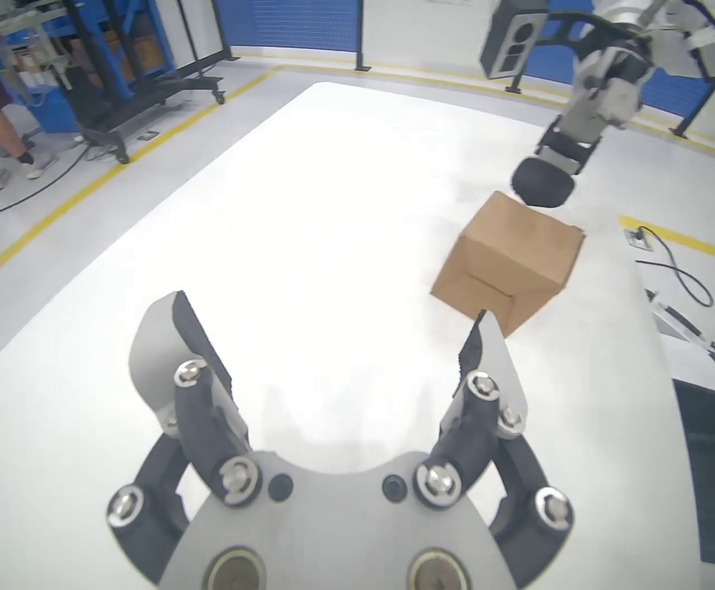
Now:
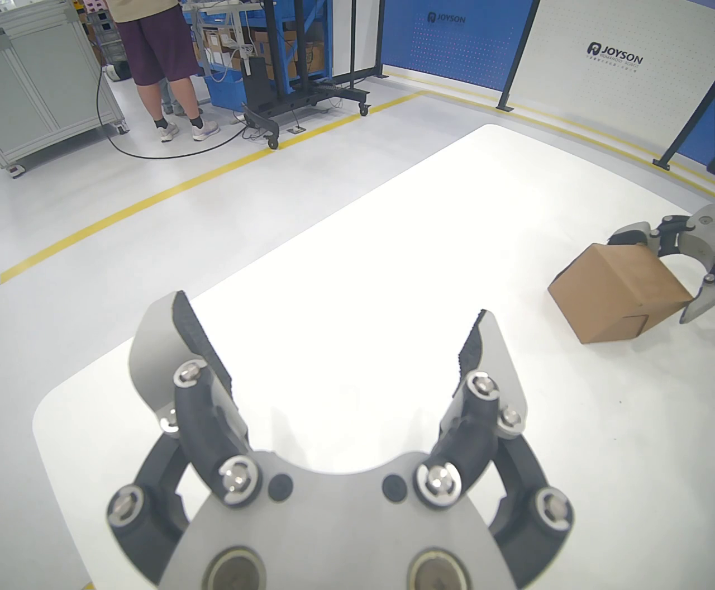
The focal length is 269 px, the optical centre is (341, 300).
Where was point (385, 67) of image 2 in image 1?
[234, 48]
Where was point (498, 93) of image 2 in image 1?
[353, 54]
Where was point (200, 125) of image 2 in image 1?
[30, 161]
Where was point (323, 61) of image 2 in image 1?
[160, 55]
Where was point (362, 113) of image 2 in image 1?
[219, 101]
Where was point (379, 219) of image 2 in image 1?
[179, 226]
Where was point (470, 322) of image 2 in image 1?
[298, 328]
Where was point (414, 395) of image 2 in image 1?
hidden
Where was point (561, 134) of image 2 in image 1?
[420, 83]
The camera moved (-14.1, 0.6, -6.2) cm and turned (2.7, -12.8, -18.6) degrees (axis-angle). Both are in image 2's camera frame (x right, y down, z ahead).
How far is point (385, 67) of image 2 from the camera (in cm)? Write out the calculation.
Match in image 1: (234, 48)
Lens distortion: too large to triangulate
Depth by eye ≈ 308.0 cm
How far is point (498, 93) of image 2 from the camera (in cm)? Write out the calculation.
Match in image 1: (353, 54)
Lens distortion: too large to triangulate
Depth by eye ≈ 246.1 cm
